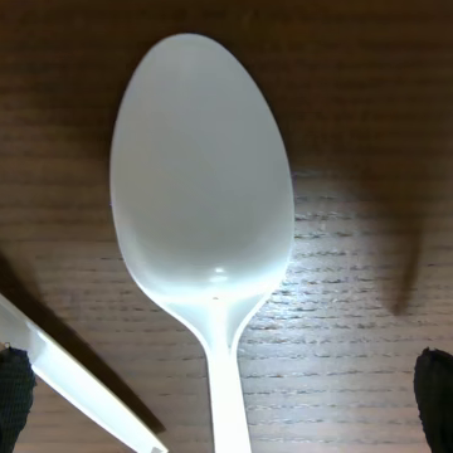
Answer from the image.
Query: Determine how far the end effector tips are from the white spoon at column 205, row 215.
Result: 3.7cm
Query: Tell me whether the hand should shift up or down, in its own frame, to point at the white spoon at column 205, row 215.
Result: up
